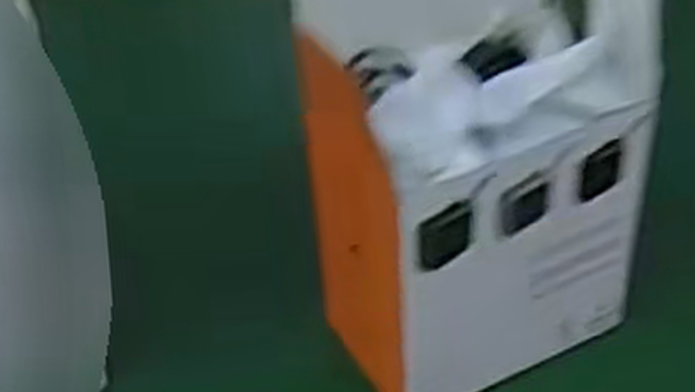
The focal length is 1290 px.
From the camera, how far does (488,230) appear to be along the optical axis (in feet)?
1.38

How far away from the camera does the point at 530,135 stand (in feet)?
1.38

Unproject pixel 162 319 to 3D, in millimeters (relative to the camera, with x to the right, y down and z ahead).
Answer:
(-119, 80, 839)

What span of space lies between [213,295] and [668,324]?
30.9 centimetres

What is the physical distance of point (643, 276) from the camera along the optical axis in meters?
0.87

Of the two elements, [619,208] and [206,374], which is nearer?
[619,208]

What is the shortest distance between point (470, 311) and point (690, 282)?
452 mm

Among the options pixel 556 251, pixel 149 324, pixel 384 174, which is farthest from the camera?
pixel 149 324

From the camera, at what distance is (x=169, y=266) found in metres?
0.85

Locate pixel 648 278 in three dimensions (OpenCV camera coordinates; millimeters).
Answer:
(206, 57, 873)

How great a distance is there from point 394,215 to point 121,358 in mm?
457

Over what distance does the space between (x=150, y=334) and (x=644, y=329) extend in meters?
0.33

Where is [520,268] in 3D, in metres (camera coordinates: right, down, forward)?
(0.061, 0.025, 0.448)

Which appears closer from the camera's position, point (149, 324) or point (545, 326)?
point (545, 326)

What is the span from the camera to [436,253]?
41.5 centimetres

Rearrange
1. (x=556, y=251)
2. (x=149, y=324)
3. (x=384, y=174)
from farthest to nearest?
(x=149, y=324) > (x=556, y=251) > (x=384, y=174)

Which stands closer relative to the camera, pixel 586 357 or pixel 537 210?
pixel 537 210

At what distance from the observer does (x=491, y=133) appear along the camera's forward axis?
0.42 metres

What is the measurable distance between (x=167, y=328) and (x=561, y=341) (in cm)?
40.7

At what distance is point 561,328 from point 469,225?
8.4 cm

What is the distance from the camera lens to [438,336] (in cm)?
44.4

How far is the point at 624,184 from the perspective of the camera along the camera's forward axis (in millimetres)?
447

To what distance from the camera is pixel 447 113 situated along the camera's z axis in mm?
416
